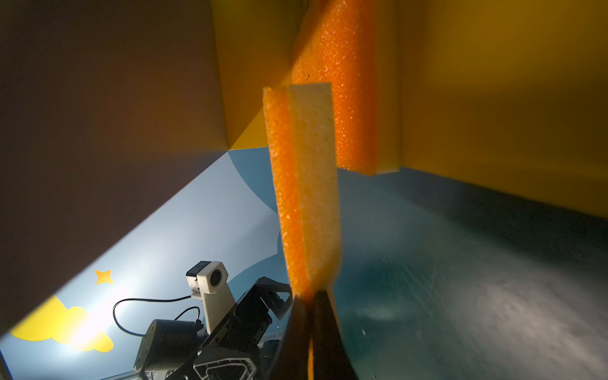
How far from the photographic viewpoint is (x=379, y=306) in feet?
0.64

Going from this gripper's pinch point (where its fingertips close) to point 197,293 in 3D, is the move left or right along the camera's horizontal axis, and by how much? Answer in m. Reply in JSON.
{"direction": "left", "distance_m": 0.151}

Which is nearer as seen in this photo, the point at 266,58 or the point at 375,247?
the point at 375,247

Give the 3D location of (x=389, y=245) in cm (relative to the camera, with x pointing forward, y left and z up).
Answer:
(16.9, -6.6, -5.2)

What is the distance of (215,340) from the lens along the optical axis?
27.8cm

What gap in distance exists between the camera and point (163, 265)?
2.419 ft

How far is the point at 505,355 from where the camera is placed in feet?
0.30

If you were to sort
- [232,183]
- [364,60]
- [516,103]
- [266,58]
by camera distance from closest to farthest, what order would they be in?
[516,103] < [364,60] < [266,58] < [232,183]

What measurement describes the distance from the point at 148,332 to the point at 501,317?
40.5 centimetres

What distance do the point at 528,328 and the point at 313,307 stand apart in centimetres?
8.4

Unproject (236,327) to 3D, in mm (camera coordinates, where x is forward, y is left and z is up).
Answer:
(302, 98, -202)

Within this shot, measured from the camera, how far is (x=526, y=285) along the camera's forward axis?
3.19 inches

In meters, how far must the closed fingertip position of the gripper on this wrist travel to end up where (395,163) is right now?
0.09

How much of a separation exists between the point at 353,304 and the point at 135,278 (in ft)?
2.67

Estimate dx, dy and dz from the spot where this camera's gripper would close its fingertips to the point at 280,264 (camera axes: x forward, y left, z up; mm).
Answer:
(736, 98, -274)

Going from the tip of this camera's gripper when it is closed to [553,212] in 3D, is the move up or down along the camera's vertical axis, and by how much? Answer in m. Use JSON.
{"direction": "up", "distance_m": 0.039}

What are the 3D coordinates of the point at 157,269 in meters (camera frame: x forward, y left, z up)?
(0.736, 0.510, -0.303)

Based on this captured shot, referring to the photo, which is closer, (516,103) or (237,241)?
(516,103)

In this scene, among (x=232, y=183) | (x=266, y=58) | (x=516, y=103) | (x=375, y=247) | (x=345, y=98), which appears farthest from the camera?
(x=232, y=183)

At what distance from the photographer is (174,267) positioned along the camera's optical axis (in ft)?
2.45

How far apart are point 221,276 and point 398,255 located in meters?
0.26

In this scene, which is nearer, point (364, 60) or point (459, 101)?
point (459, 101)

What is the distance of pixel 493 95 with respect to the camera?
0.07 metres

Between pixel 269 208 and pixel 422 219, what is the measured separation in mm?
674

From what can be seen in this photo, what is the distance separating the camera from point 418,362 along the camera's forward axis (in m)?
0.15

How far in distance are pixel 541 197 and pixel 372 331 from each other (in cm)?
20.0

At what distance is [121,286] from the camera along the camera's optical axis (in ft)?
2.38
